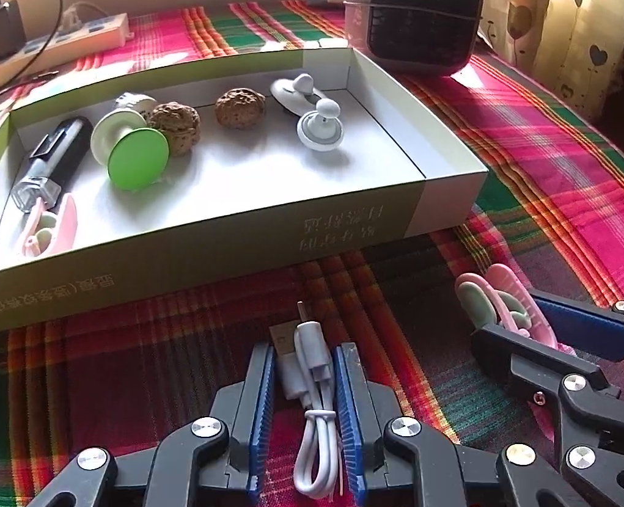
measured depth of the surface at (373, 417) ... 8.3 cm
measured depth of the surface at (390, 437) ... 7.5 cm
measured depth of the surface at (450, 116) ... 25.3 cm
